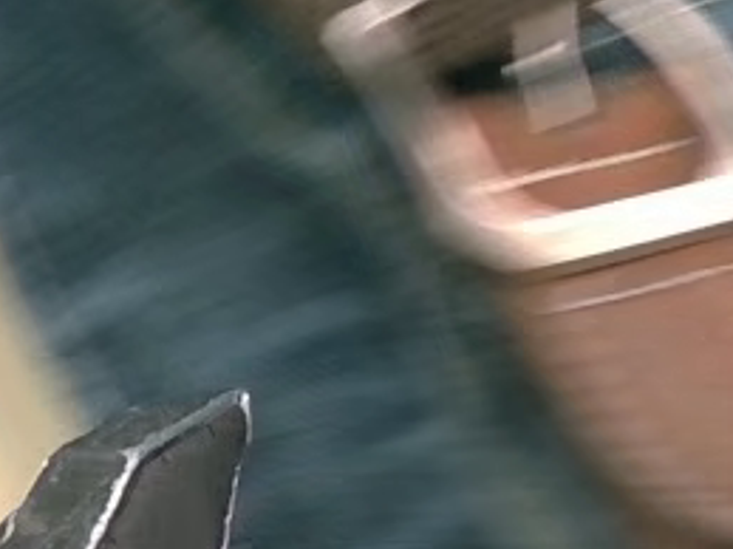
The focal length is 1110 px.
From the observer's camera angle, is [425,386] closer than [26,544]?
No

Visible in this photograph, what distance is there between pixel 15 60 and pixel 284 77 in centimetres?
3.3

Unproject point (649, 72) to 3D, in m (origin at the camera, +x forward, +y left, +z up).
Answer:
(0.129, -0.033, 0.024)

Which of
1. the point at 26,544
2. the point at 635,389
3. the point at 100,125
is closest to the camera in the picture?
the point at 26,544

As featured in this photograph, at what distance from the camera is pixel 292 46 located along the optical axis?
135mm

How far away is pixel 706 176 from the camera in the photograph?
0.400 feet

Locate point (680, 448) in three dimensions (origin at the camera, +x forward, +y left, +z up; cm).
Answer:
(11.1, -3.2, -1.8)

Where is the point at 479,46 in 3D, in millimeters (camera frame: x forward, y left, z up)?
(131, -13, 27)

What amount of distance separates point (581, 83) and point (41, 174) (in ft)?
0.210

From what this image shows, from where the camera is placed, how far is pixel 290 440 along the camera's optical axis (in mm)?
123

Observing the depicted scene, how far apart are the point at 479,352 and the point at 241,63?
0.150 ft

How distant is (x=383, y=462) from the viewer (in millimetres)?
120

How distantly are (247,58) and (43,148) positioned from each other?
26mm

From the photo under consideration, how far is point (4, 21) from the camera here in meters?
0.143

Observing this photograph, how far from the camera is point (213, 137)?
0.444ft

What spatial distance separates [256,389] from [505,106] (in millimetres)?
43

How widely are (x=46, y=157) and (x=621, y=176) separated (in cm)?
6.7

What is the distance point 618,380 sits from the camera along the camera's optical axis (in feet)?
0.376

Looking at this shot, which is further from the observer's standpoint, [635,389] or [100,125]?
[100,125]

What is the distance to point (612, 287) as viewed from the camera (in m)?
0.118

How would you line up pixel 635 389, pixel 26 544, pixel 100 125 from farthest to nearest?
pixel 100 125 > pixel 635 389 > pixel 26 544

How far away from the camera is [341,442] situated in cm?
12.2
